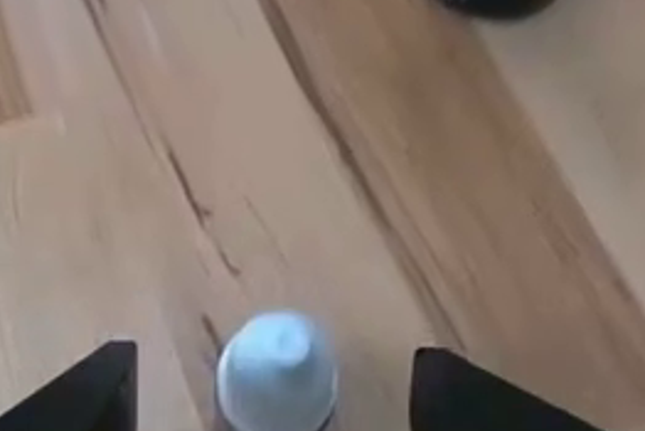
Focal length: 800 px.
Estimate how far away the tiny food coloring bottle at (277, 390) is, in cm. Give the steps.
Actual span ≈ 1.5 cm
Endpoints: (217, 390), (336, 390)
Span in the image = 336 − 217 = 119 px
Depth = focal length × actual span ÷ span in the image = 800 × 1.5 ÷ 119 = 10.1 cm
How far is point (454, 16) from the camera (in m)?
0.18
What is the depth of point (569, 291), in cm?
14.8
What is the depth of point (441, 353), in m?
0.10
